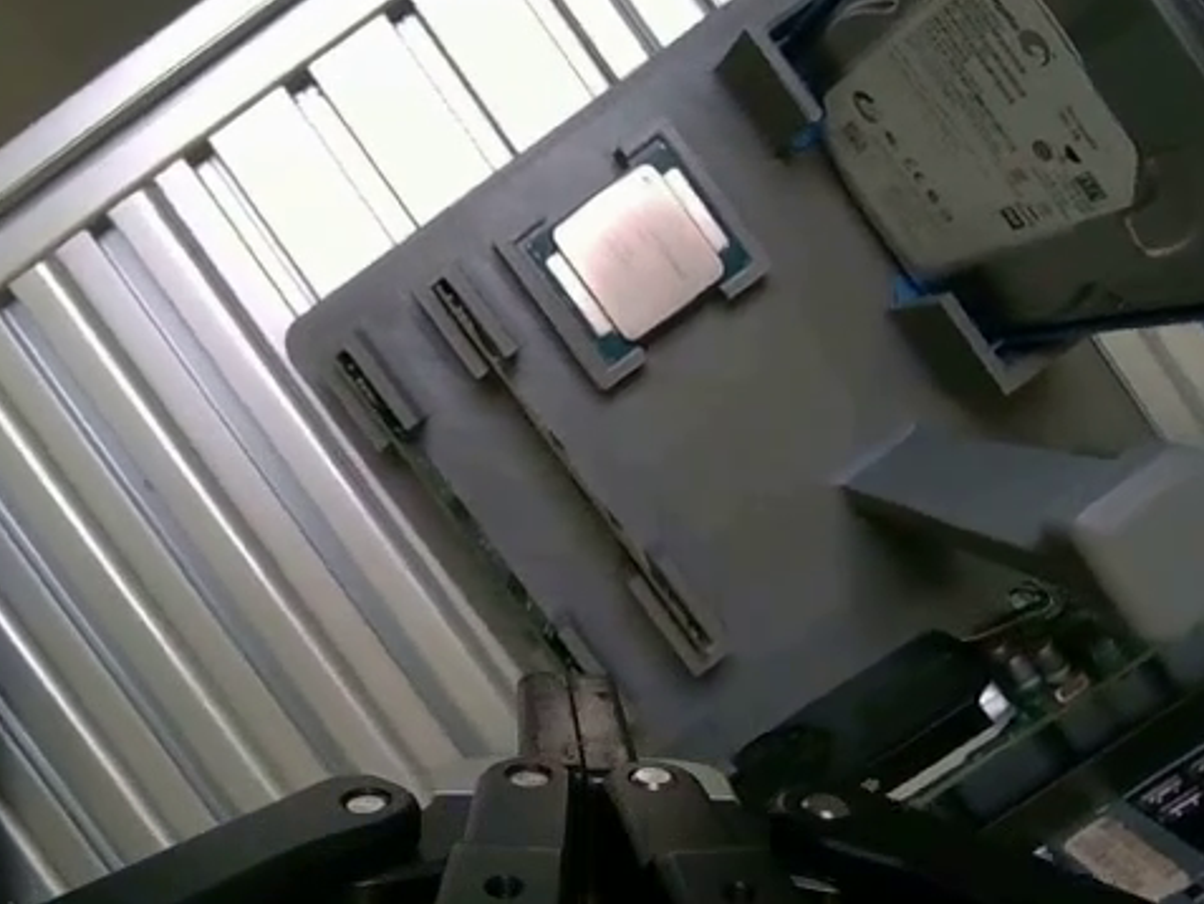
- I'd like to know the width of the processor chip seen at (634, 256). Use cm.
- 4.9 cm
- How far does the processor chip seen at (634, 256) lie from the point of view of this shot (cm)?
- 29.9 cm
